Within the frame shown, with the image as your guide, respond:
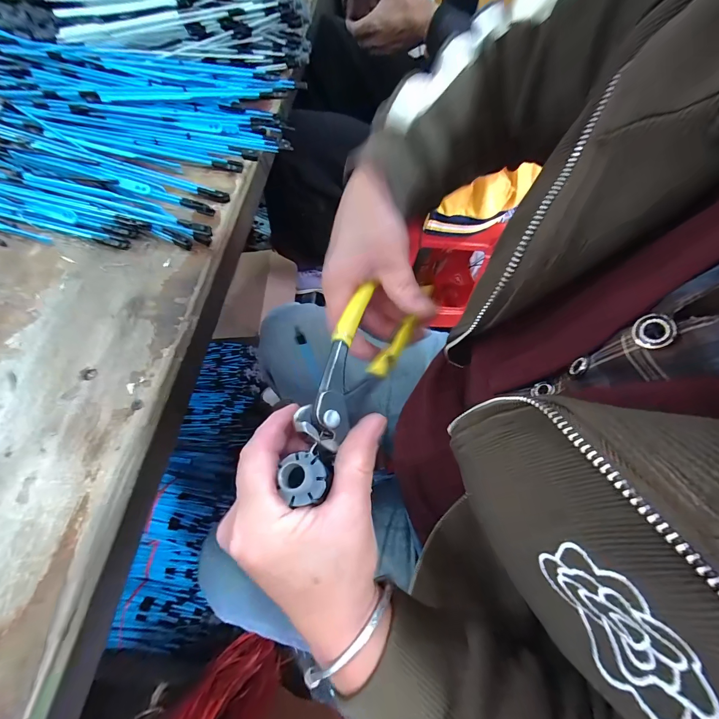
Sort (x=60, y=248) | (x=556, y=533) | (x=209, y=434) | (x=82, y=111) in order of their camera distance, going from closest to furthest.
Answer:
(x=556, y=533)
(x=60, y=248)
(x=82, y=111)
(x=209, y=434)

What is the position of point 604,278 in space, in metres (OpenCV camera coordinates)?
(0.116, -0.038, 0.151)

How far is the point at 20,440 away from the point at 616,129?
398 millimetres

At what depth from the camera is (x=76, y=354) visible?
0.871 ft

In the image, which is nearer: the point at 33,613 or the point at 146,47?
the point at 33,613

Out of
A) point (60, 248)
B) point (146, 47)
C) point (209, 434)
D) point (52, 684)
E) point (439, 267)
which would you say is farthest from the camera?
point (439, 267)

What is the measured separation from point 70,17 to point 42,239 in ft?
1.179

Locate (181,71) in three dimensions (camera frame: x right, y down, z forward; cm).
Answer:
(-23.7, -38.4, 42.6)

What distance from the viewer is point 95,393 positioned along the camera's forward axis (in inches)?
9.85

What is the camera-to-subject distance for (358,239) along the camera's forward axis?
22.4cm

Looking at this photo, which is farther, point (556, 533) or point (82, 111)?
point (82, 111)

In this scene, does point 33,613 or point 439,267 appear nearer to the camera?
point 33,613

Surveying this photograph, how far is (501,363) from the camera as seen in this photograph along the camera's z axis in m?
0.189

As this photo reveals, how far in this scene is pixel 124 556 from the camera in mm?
234

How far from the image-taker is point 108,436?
9.24 inches

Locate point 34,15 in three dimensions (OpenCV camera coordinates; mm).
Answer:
(-528, -559, 520)

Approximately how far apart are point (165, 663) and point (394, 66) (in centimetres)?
123.5

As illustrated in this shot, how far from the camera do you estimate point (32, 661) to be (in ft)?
0.580

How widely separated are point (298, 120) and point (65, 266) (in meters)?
0.469

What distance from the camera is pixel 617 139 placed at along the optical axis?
0.433 feet

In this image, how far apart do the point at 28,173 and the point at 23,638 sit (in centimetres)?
41.7

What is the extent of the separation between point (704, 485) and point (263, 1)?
0.633 metres

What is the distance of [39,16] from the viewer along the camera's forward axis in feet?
1.706
